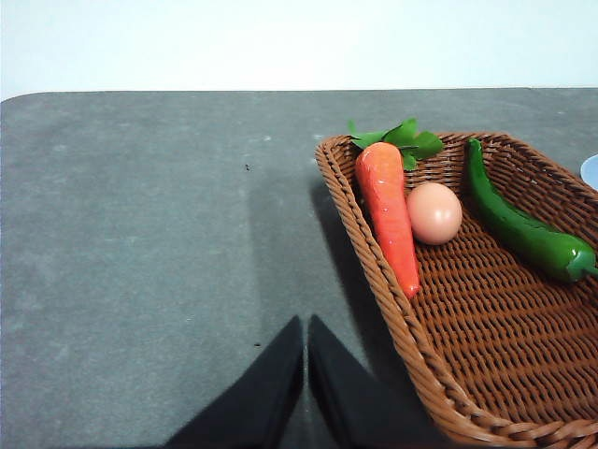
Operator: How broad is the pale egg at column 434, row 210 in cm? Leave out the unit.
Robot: 4.0
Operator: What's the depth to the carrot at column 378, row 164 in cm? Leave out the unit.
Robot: 33.7
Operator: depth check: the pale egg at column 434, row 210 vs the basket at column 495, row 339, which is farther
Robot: pale egg
